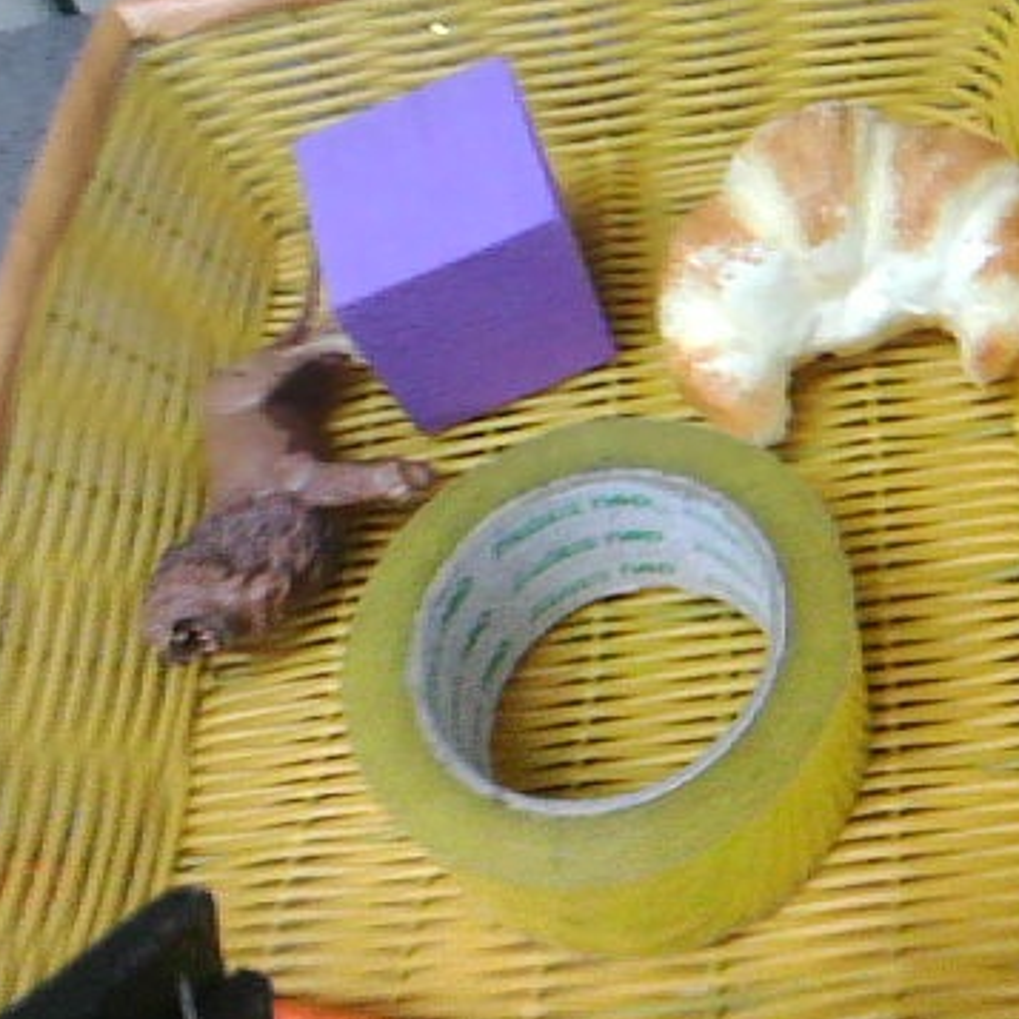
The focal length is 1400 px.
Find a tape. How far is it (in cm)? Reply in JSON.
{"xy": [657, 869], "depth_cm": 26.6}
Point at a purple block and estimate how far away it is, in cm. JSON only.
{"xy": [460, 286], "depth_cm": 34.2}
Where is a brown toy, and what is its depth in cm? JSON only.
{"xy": [264, 549], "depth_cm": 34.8}
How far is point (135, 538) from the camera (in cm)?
36.9
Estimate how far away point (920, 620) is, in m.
0.338
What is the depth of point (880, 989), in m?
0.295
